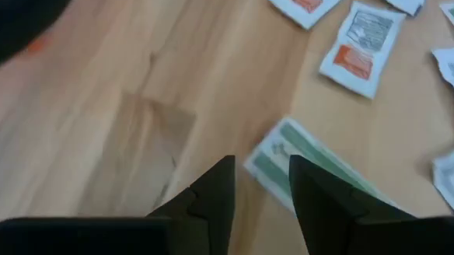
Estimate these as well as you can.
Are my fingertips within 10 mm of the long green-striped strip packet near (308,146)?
no
